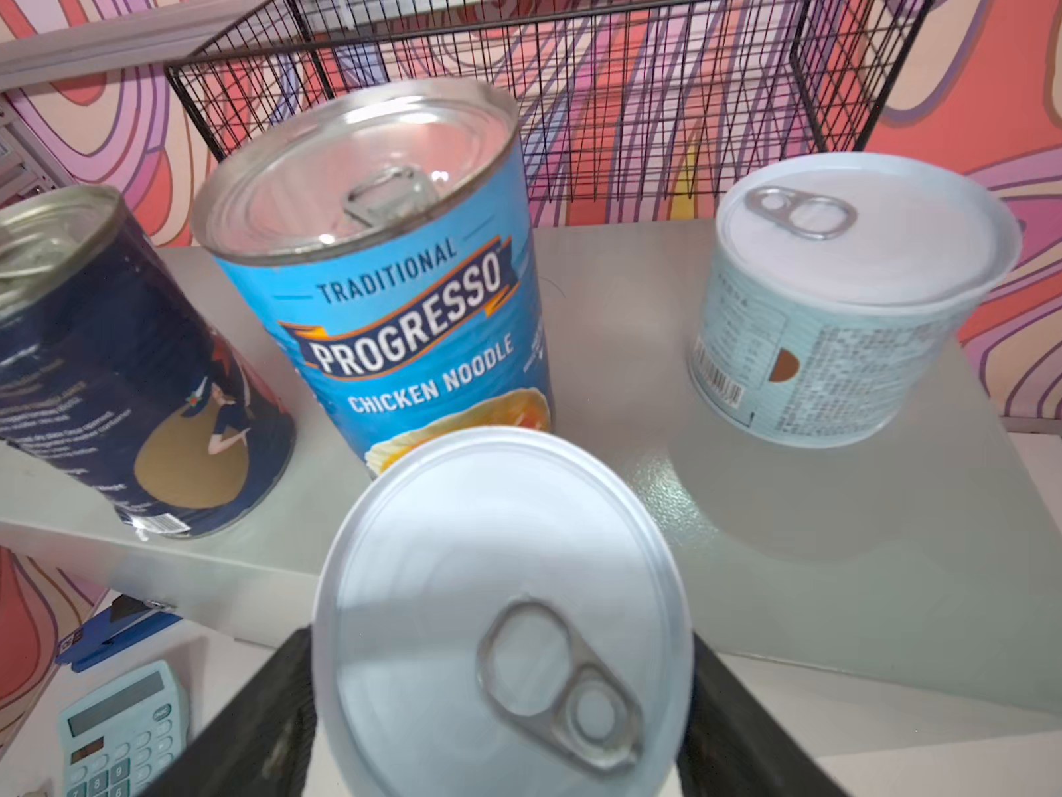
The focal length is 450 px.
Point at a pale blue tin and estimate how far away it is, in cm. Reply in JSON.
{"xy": [502, 552], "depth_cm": 8.9}
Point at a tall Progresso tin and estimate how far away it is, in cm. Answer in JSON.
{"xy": [392, 276], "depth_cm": 9.4}
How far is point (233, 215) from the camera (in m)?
0.11
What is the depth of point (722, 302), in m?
0.15
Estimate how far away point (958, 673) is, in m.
0.12
